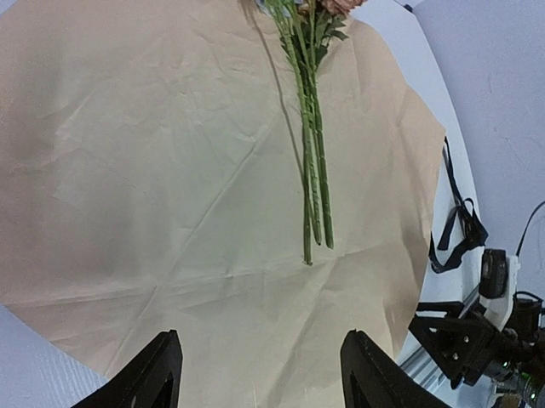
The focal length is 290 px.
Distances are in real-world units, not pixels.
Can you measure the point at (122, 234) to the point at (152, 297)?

5.0 centimetres.

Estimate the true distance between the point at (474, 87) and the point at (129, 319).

80.1 centimetres.

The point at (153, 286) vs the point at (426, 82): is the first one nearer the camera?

Yep.

